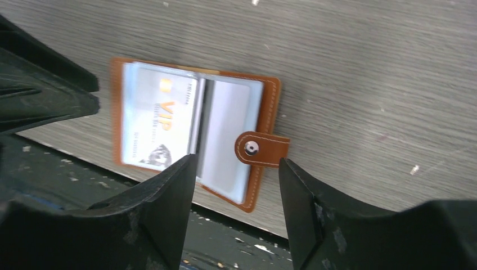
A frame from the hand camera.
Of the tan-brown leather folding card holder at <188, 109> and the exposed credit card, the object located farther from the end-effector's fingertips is the exposed credit card.
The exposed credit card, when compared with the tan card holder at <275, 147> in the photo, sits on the left.
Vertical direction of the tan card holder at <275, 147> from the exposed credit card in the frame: down
